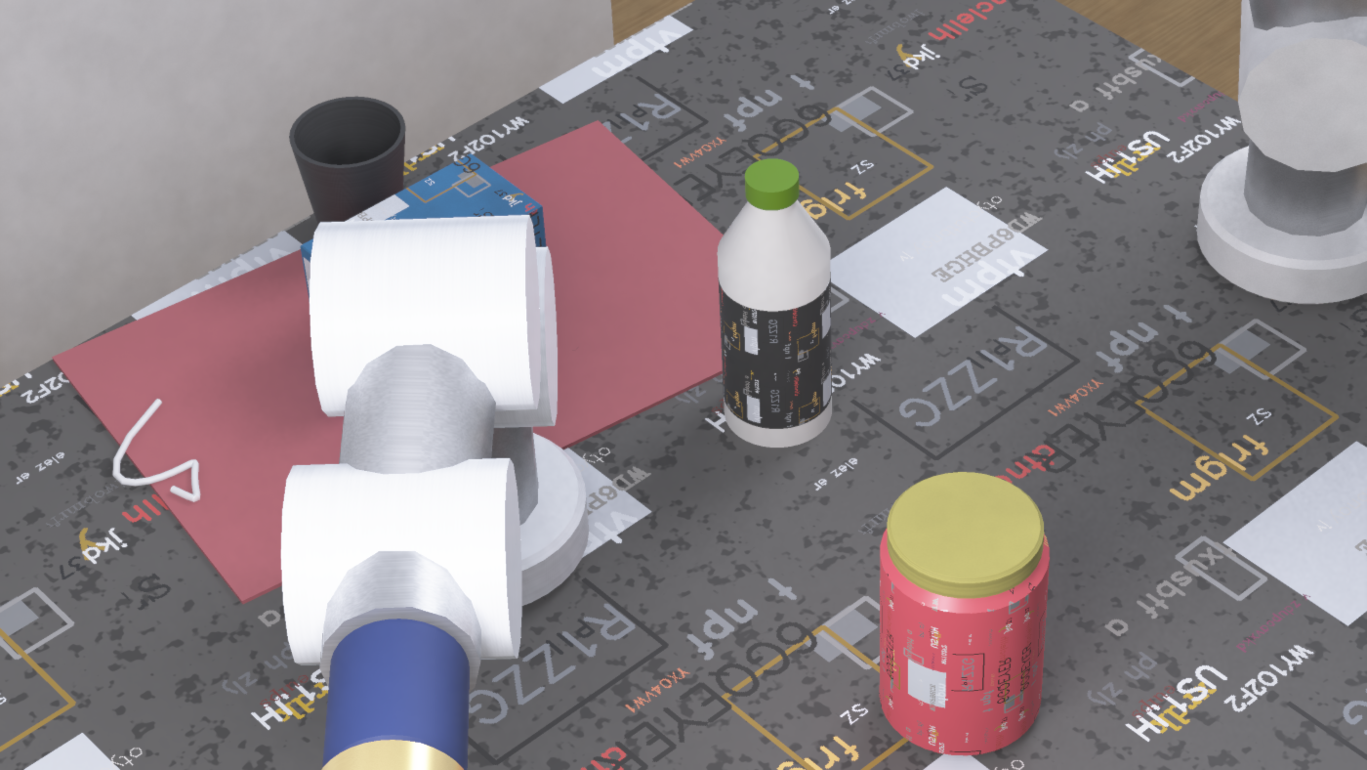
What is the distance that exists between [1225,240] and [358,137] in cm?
54.6

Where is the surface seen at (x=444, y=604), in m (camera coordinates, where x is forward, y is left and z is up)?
(1.363, 0.108, -0.099)

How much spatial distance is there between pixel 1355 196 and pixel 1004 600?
18.00 inches

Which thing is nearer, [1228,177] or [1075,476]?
[1075,476]

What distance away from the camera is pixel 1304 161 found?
177.0 centimetres

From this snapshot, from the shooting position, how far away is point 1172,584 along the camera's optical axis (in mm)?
1666

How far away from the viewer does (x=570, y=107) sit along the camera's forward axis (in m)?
2.010

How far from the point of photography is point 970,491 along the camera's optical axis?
1.535 meters

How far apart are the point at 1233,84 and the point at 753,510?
1.656 m

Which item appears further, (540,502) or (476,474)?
(540,502)

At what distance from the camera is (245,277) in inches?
74.40

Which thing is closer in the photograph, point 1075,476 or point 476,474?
point 476,474

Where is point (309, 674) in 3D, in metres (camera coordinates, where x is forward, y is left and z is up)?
(1.643, 0.205, -0.158)

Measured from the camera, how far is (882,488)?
1.731 metres

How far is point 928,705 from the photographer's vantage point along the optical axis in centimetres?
155.4

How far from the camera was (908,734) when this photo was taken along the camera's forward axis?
1579 millimetres
